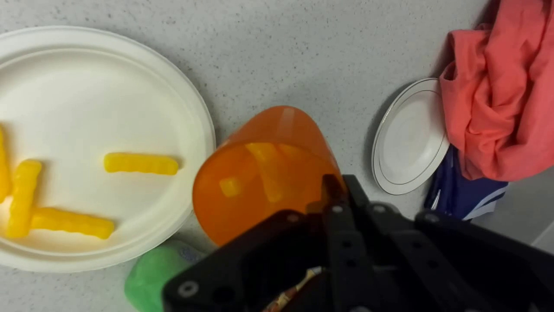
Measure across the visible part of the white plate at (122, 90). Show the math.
Actual size ≈ 17.7 cm
Edges: (107, 31), (107, 267)
Size in the image = 267 - 31 = 236 px
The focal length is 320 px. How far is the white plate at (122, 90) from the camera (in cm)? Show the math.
Distance from the camera = focal length · actual size / size in the image = 320 · 17.7 / 236 = 24.0 cm
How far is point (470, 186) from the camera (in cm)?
56.7
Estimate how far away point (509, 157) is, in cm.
45.1
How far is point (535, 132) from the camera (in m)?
0.437
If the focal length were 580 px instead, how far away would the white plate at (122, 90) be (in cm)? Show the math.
Distance from the camera = focal length · actual size / size in the image = 580 · 17.7 / 236 = 43.5 cm
